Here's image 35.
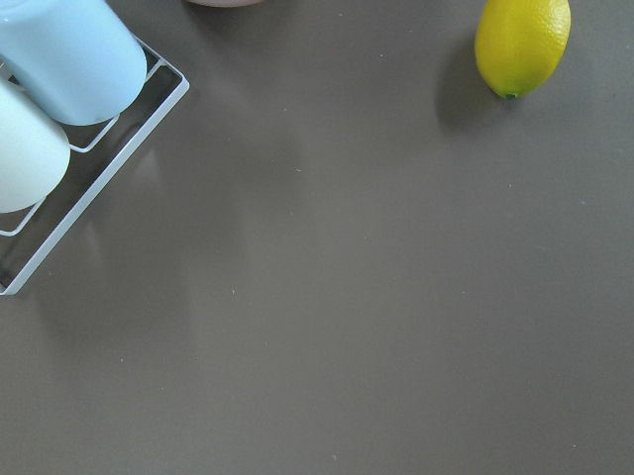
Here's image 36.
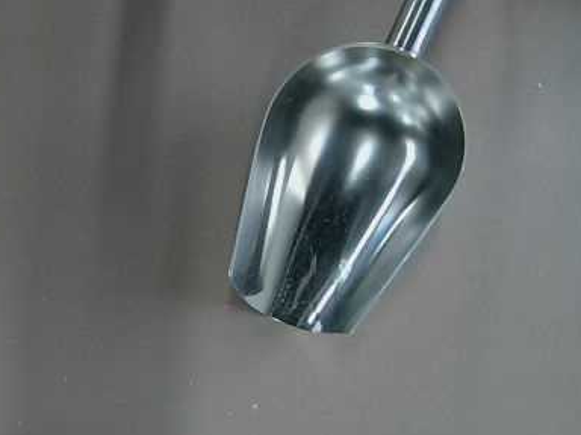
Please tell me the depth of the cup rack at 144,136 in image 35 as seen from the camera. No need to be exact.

Approx. 15 inches

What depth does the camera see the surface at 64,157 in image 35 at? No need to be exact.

Approx. 12 inches

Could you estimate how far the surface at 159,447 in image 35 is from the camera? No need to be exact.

Approx. 14 inches

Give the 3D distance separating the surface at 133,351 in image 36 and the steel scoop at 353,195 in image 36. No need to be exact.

Approx. 6 inches

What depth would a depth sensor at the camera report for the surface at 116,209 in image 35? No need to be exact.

Approx. 15 inches

